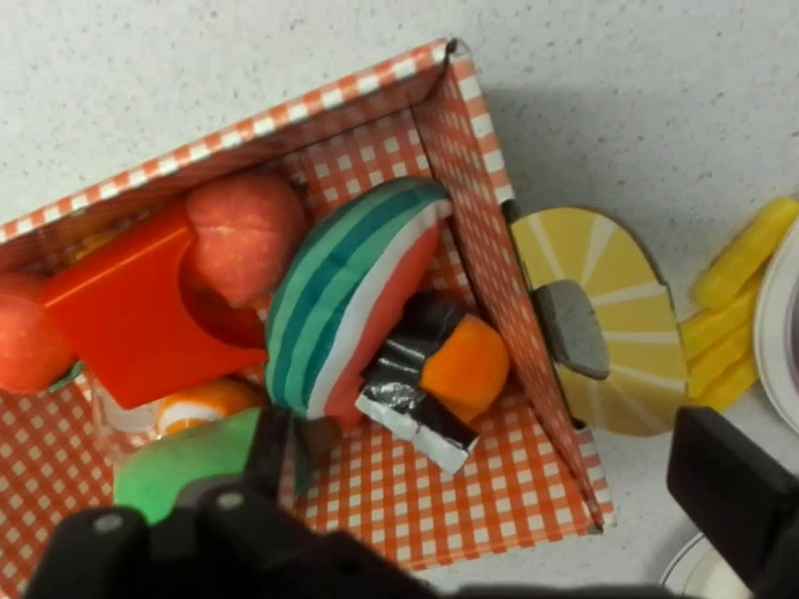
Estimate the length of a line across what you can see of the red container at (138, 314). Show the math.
True span ≈ 6.8 cm
Opposite edges: (106, 244), (195, 386)
Span in pixels = sqrt((195 - 106)^2 + (386 - 244)^2) = 168 px
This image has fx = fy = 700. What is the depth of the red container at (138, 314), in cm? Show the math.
Distance = focal length * true span / span in pixels = 700 * 6.8 / 168 = 28.3 cm
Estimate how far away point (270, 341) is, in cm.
29.1
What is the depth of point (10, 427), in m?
0.327
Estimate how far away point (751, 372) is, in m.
0.308
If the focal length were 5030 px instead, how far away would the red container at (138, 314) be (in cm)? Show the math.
Distance = focal length * true span / span in pixels = 5030 * 6.8 / 168 = 203.6 cm
